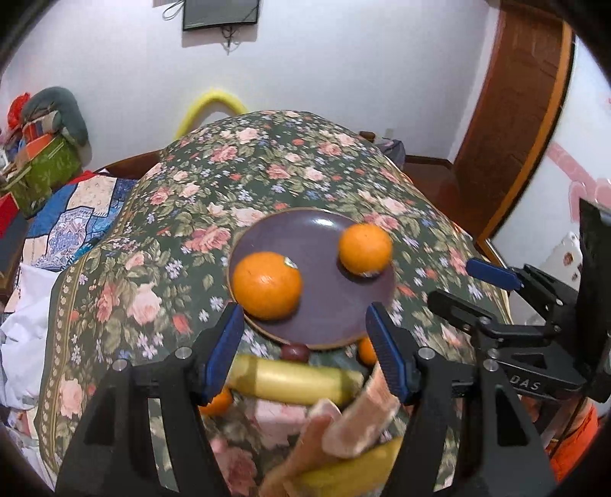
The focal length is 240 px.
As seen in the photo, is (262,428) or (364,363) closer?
(262,428)

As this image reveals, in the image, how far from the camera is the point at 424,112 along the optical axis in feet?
5.03

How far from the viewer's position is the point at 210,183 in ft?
1.25

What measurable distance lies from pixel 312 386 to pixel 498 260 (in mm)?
1454

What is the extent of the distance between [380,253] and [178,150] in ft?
1.80

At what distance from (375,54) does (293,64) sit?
1.839ft

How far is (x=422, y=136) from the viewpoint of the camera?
1726mm

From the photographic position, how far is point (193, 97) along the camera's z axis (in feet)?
3.39

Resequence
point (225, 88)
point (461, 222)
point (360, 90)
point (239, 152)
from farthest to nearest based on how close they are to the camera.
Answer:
1. point (461, 222)
2. point (360, 90)
3. point (225, 88)
4. point (239, 152)

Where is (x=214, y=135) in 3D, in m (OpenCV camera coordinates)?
(-0.232, -0.280, 0.513)

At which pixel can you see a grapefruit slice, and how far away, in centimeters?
(363,417), 12.6 centimeters

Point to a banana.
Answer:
[294,379]

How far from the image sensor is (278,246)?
29.5cm

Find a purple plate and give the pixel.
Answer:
[328,306]

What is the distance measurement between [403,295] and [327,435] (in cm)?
19.0

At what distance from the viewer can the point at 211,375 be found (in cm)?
6.3

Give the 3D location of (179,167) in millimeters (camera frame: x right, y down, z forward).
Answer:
(-287, -180, 456)

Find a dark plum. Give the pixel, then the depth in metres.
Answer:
[294,352], 0.188 metres

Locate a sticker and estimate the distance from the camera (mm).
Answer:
(290, 262), 223 mm

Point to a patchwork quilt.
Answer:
(76, 214)

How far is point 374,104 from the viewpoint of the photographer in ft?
4.63

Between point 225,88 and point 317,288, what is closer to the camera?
point 317,288

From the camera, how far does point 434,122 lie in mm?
1625
